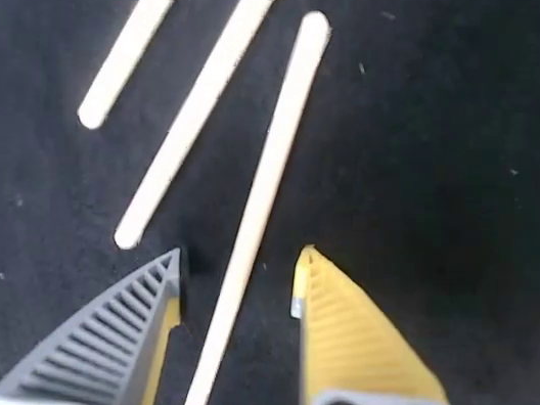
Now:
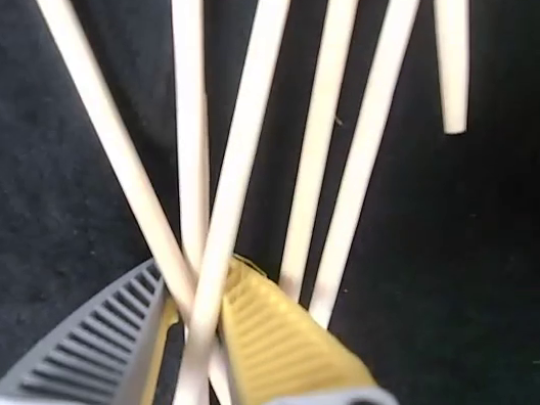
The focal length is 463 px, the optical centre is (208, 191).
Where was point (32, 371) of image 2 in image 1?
on the gripper
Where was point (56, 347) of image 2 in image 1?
on the gripper
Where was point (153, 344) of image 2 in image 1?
on the gripper
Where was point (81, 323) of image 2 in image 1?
on the gripper
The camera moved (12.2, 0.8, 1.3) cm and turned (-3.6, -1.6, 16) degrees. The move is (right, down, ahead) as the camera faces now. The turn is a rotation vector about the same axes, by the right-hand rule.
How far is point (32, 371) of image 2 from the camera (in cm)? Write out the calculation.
Match in image 1: it moves with the camera, so can't triangulate
Depth: about 8.7 cm
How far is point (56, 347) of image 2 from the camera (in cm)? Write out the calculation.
Match in image 1: it moves with the camera, so can't triangulate
Depth: about 9.3 cm
